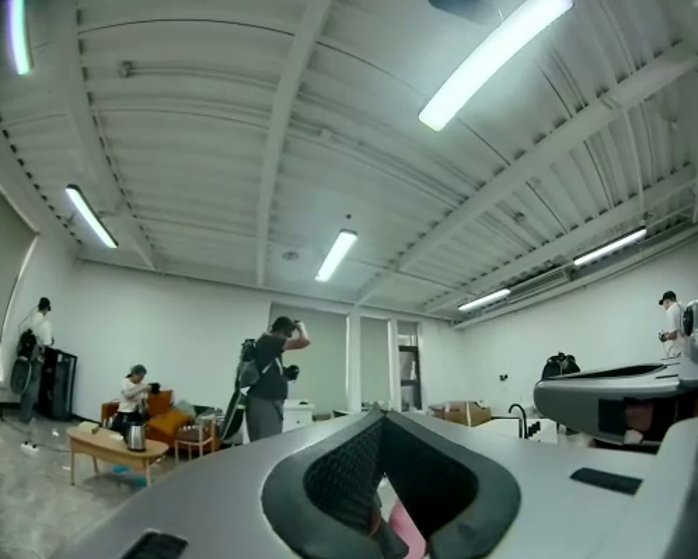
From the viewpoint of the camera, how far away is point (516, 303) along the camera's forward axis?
11.896 ft

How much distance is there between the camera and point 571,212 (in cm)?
176.7

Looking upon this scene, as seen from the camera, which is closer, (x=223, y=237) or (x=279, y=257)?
(x=223, y=237)

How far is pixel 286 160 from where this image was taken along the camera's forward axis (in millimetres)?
1798

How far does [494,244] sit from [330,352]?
11.263 feet

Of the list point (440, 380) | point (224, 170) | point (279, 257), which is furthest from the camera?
point (440, 380)

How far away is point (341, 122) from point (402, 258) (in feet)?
6.563

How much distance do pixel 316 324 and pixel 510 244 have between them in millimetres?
3662

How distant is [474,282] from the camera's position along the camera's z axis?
3599mm

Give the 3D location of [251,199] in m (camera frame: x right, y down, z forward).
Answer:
(-1.057, -0.867, 2.210)

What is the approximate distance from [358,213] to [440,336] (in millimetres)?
4227

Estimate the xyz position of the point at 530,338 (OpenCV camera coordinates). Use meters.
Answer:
(3.886, 1.202, 3.431)

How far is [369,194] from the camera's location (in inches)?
82.84

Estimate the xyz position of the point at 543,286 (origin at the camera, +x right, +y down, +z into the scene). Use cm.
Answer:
(356.7, 3.3, 295.4)

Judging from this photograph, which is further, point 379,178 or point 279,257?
point 279,257

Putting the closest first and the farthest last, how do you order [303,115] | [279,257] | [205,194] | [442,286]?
[303,115] < [205,194] < [279,257] < [442,286]

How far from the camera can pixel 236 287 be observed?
12.105 ft

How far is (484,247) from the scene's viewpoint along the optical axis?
8.830ft

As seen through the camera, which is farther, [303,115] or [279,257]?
[279,257]

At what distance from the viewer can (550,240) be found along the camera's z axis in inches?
89.90

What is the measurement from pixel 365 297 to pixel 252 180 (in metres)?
2.759

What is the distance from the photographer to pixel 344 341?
165.70 inches

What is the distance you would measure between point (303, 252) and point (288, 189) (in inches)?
32.20
